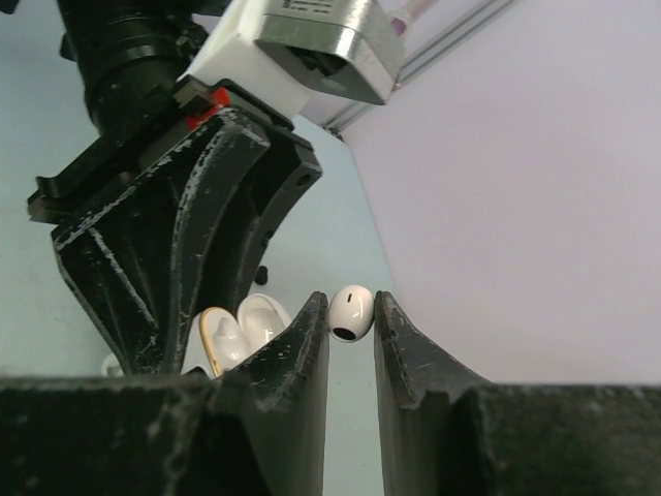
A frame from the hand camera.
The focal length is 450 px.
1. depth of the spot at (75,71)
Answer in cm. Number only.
49.0
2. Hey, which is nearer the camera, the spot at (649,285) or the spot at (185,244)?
spot at (185,244)
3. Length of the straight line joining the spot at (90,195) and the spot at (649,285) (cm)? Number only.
68.7
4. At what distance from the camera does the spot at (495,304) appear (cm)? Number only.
73.0
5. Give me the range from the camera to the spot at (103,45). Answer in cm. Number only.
19.7
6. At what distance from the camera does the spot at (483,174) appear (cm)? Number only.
78.6
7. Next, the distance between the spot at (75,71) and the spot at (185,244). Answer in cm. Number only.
43.2
